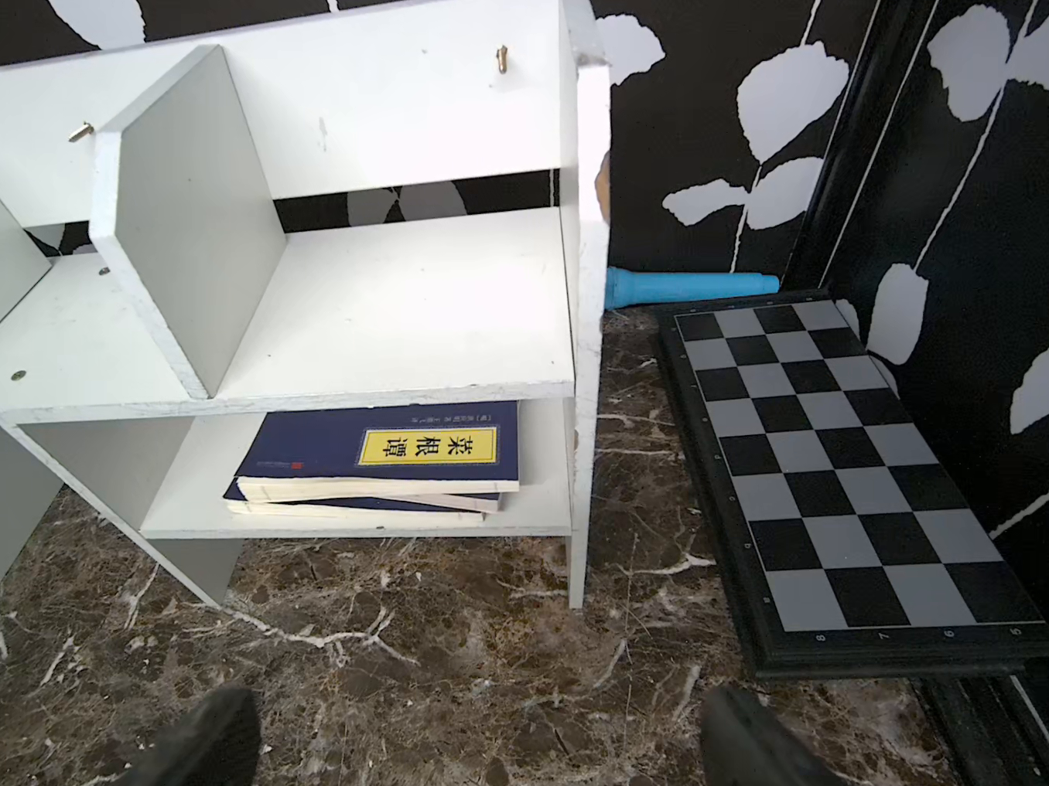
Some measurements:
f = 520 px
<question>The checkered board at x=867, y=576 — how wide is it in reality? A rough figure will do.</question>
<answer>20 cm or so.</answer>
